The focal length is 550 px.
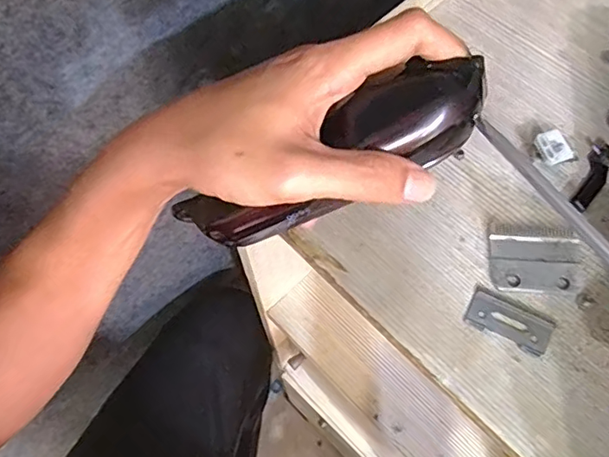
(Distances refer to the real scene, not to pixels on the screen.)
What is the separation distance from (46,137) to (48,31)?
86 mm

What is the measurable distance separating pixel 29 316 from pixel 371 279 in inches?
7.62

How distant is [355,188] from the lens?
244 mm

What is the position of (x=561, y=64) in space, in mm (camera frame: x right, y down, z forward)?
(164, -104, 351)

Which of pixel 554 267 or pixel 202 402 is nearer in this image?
pixel 554 267

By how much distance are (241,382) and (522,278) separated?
1.433ft

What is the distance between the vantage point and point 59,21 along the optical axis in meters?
0.345

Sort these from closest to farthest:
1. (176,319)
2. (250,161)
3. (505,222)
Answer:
1. (250,161)
2. (505,222)
3. (176,319)

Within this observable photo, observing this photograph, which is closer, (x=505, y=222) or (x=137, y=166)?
(x=137, y=166)

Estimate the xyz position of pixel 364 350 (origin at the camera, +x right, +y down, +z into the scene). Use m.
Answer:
(0.060, 0.122, 0.549)

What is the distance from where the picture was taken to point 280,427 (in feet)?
3.657

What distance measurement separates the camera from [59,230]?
0.283 m

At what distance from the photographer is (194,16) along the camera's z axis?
0.427 m

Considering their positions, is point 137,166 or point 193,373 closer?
point 137,166

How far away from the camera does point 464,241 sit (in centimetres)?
30.2

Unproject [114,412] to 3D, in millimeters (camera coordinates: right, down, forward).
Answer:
(-216, 209, 615)

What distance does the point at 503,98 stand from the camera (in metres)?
0.341

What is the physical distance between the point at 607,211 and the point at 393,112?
0.140 m

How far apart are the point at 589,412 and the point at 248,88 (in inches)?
8.73

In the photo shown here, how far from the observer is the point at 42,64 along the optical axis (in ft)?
1.177

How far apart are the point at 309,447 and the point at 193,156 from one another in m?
0.973

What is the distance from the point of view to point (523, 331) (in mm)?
278

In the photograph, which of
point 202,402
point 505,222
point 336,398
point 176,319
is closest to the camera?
point 505,222
